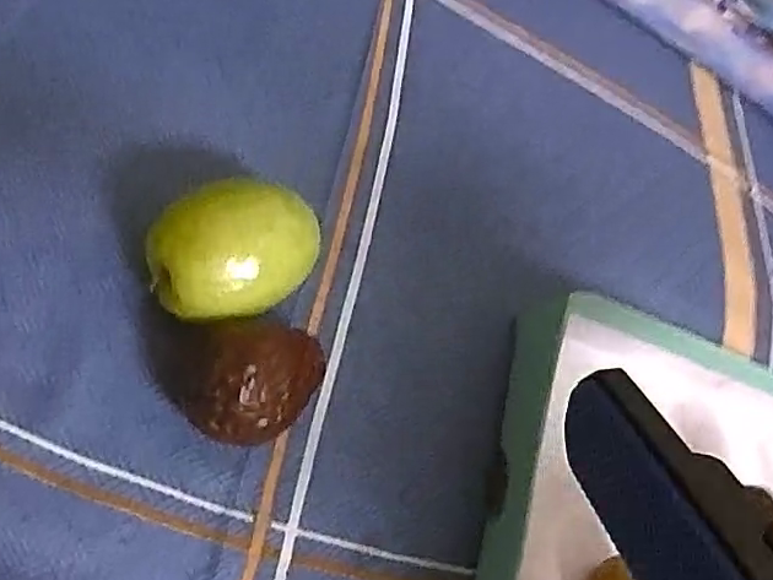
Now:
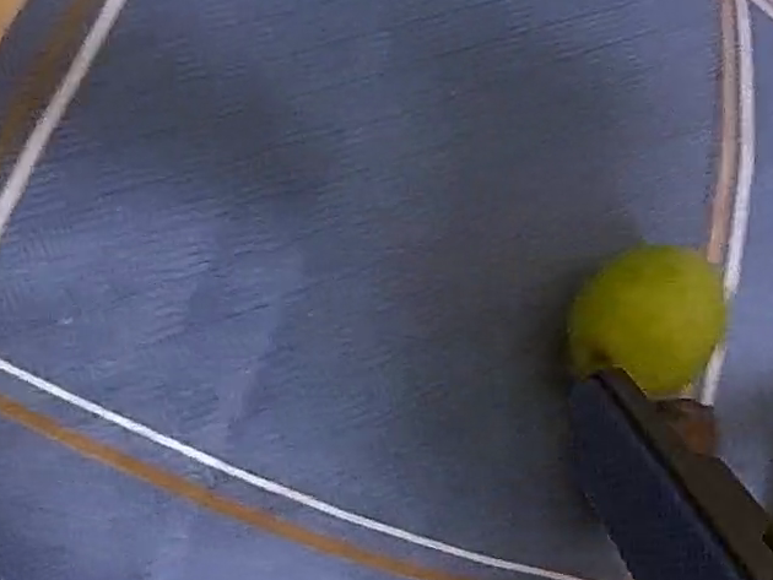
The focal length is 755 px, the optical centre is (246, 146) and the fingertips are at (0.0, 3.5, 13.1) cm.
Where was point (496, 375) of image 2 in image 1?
[93, 296]
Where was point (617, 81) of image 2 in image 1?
[244, 59]
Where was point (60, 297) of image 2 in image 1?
out of view
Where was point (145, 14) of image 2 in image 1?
out of view
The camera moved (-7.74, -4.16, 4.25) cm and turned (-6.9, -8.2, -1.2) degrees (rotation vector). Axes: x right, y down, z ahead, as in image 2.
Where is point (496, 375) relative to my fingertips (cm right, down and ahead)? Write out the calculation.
In image 1: (93, 296)
Lens distortion: too large to triangulate
Depth by eye ≈ 17.2 cm
Right of the camera ≈ 6.1 cm
Down from the camera ≈ 5.6 cm
From the fingertips = (right, down, depth) - fingertips = (6.1, 5.6, 17.2) - (0.0, 3.5, 13.1) = (6.1, 2.1, 4.1) cm
If I closed now, would that point be between the fingertips? no
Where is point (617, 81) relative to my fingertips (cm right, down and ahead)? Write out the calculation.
In image 1: (244, 59)
Lens distortion: too large to triangulate
Depth by eye ≈ 21.2 cm
Right of the camera ≈ 11.5 cm
Down from the camera ≈ -2.0 cm
From the fingertips = (right, down, depth) - fingertips = (11.5, -2.0, 21.2) - (0.0, 3.5, 13.1) = (11.5, -5.5, 8.1) cm
If I closed now, would that point be between the fingertips? no
